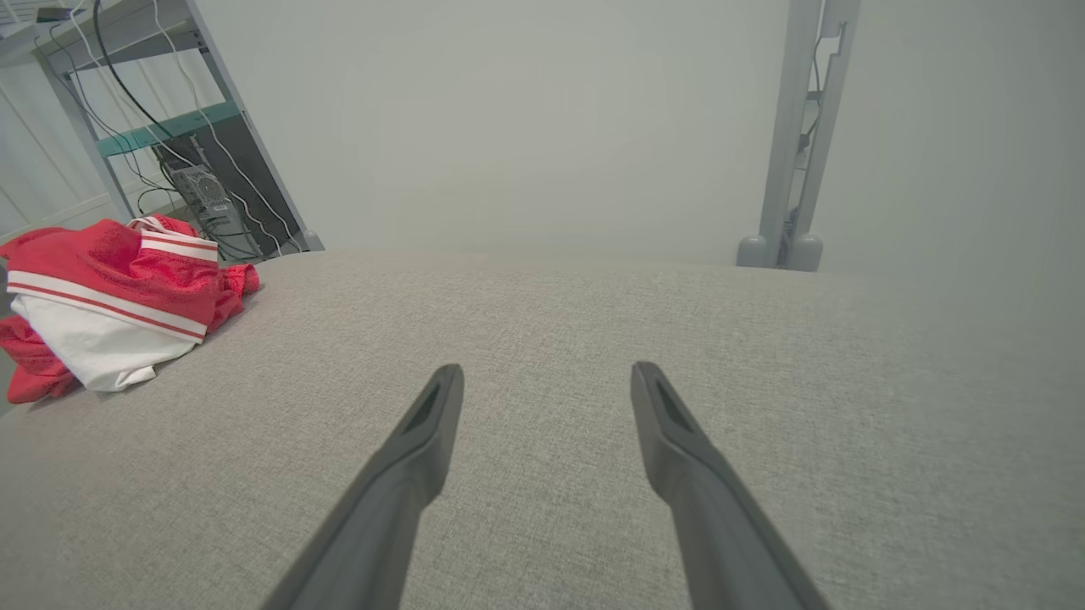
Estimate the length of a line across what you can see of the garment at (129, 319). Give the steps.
Physical span ~ 13.0 cm
Edge pixels: (118, 223), (137, 381)
Span in the image = sqrt((137 - 118)**2 + (381 - 223)**2) = 159 px
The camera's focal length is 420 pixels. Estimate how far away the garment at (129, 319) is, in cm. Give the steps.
Depth = focal length * physical span / span in the image = 420 * 13.0 / 159 = 34.3 cm
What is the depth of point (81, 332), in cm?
30.3
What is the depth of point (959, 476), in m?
0.160
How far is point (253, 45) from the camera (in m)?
0.733
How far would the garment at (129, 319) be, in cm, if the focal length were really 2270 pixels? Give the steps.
Depth = focal length * physical span / span in the image = 2270 * 13.0 / 159 = 185.6 cm
